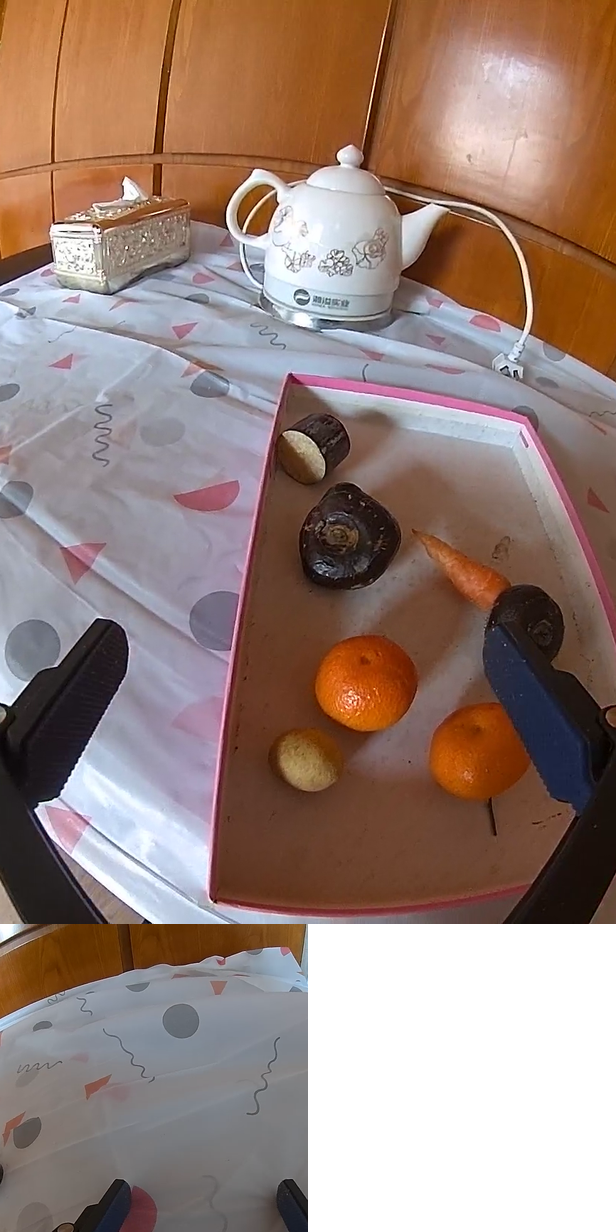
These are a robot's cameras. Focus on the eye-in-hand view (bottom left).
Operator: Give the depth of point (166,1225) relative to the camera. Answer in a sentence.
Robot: Relative to the camera, point (166,1225) sits at a depth of 3.7in.
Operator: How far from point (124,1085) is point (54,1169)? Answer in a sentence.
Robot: The actual distance between point (54,1169) and point (124,1085) is close to 3.3in.
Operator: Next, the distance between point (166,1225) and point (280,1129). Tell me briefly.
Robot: The distance of point (166,1225) from point (280,1129) is about 3.6in.
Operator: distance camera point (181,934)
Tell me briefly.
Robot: The camera is separated from point (181,934) by 14.2in.
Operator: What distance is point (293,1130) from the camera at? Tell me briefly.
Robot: Point (293,1130) lies at roughly 4.8in from the camera.
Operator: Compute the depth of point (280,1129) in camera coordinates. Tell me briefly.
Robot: From the viewpoint of this photo, point (280,1129) is 4.9in away.
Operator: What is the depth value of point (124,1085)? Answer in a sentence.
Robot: From where the picture was taken, point (124,1085) is about 7.2in away.
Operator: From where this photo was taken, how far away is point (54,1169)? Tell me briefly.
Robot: The photo places point (54,1169) at a depth of 5.2in.
